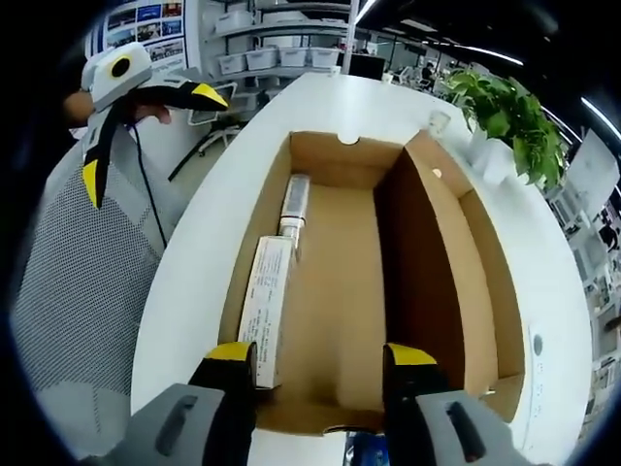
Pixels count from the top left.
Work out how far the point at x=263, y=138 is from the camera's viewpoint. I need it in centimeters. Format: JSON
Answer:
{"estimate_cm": 38.3}
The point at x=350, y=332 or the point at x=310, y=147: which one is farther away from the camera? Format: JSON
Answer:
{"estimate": "point at x=310, y=147"}
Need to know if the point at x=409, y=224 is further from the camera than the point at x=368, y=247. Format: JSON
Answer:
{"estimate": false}
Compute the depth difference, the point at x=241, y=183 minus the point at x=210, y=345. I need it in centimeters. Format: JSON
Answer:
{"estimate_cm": 12.6}
